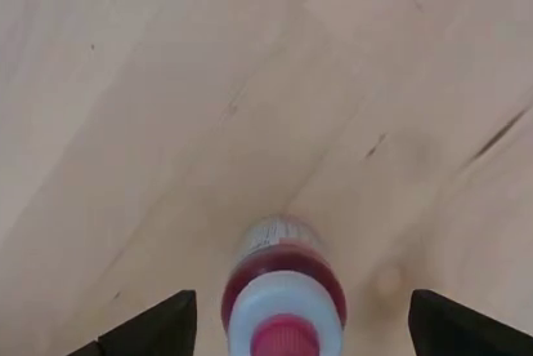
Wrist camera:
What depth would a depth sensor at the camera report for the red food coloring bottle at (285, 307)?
10.8cm

